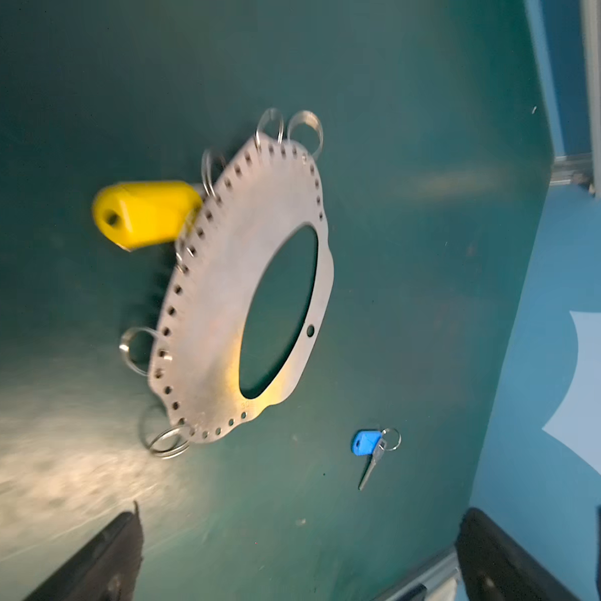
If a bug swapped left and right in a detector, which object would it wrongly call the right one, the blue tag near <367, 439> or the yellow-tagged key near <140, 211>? the yellow-tagged key
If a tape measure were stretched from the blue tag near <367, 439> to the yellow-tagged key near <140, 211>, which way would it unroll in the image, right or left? left
